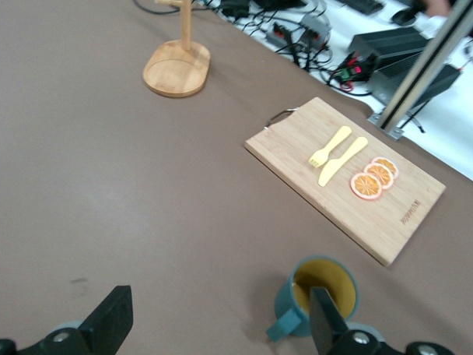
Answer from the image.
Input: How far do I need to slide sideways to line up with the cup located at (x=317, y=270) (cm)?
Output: Close to 11.1 centimeters to the right.
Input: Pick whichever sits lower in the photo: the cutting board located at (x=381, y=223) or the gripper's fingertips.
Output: The gripper's fingertips are lower in the photo.
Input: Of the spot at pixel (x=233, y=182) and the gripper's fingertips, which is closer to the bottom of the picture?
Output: The gripper's fingertips are closer to the bottom edge than the spot at pixel (x=233, y=182).
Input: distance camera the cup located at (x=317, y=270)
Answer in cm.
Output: It's 39.1 centimeters away.
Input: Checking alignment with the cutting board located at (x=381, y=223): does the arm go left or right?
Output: Easy: right.
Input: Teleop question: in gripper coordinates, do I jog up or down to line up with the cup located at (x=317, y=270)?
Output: The gripper should go down.
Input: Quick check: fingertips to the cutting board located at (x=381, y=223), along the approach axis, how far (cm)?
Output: Roughly 34.9 centimeters ahead of the tips.
